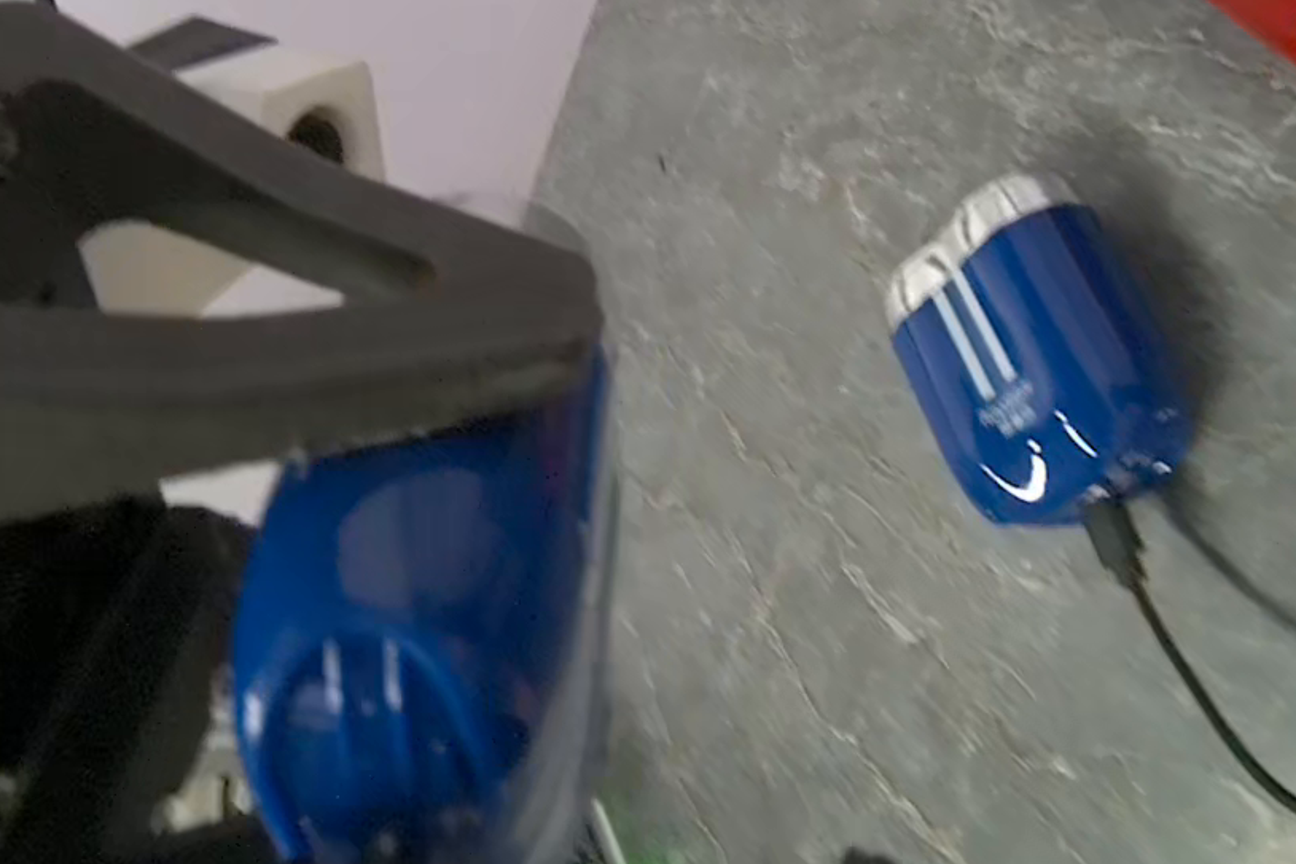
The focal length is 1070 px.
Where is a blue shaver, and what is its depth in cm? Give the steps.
Pixel: (1016, 307)
Edge pixels: (964, 201), (1101, 497)
Apparent span = √((1101 - 964)² + (497 - 201)²) = 326 px
True span ≈ 6.8 cm
Distance from the camera = focal length × true span / apparent span = 1070 × 6.8 / 326 = 22.3 cm
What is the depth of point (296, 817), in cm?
8.8
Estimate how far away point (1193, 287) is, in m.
0.232
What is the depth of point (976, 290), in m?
0.241
